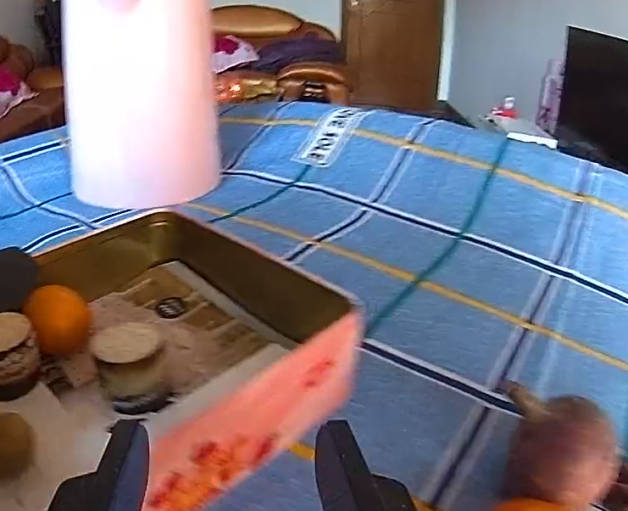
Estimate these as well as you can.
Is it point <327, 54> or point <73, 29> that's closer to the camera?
Point <73, 29>.
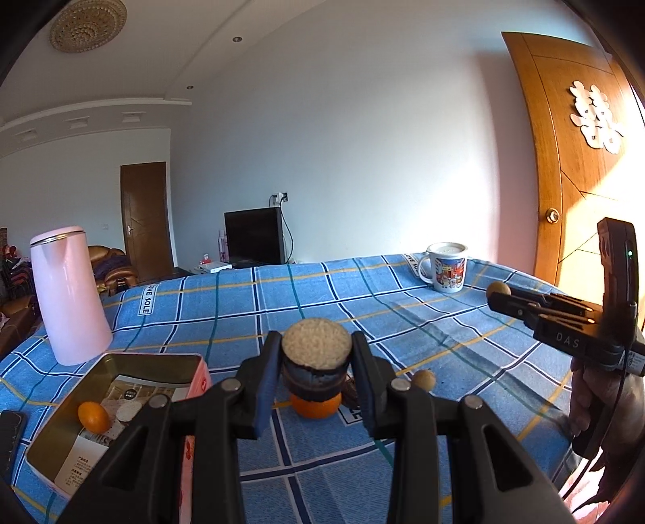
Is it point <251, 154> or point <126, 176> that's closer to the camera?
Point <251, 154>.
